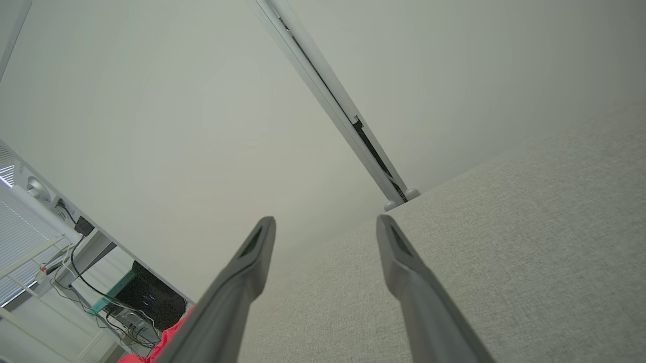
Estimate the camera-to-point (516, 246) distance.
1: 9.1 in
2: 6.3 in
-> 1
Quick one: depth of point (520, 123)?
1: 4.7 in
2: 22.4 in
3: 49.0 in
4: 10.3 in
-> 2
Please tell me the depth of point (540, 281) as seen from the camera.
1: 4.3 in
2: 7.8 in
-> 2
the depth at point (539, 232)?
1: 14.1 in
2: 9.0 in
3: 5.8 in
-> 2
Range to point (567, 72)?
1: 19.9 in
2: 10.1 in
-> 1
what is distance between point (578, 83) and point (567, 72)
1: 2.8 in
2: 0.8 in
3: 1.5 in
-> 3
